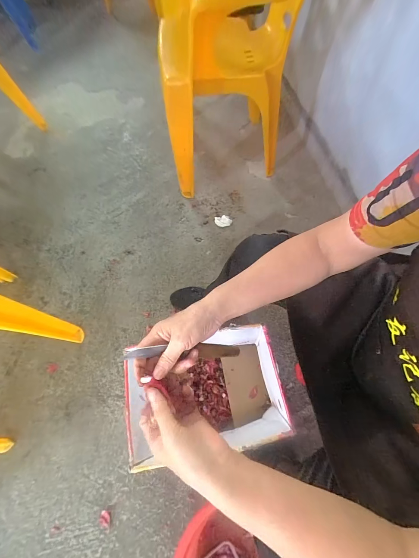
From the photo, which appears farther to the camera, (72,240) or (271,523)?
(72,240)

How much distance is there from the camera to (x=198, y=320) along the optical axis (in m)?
0.342

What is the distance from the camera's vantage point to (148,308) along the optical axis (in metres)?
0.886

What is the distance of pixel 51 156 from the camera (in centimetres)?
127.2

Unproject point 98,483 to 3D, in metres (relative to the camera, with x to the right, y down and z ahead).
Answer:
(-0.306, 0.564, 0.690)

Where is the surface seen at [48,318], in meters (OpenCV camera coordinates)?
(-0.492, 0.122, 0.767)

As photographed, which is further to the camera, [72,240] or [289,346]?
[72,240]

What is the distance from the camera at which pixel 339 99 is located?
0.798 m

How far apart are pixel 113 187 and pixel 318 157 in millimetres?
886

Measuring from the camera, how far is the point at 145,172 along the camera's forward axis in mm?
1131

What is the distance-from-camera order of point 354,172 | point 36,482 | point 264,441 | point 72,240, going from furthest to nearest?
point 72,240
point 354,172
point 36,482
point 264,441

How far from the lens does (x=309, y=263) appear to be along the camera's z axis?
1.214 feet

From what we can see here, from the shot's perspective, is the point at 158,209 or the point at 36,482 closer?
the point at 36,482

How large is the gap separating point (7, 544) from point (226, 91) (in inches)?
55.41

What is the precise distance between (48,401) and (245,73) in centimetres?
115.6

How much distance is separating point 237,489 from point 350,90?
3.363ft

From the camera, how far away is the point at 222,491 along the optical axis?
0.848 ft

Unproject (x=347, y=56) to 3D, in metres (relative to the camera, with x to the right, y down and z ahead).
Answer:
(0.417, -0.672, 0.756)

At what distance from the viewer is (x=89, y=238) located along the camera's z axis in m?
1.030

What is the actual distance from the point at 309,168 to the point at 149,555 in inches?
56.02

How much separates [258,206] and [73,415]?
978 millimetres

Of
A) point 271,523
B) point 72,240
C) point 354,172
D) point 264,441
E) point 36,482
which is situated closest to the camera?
point 271,523

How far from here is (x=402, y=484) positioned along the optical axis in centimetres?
33.2
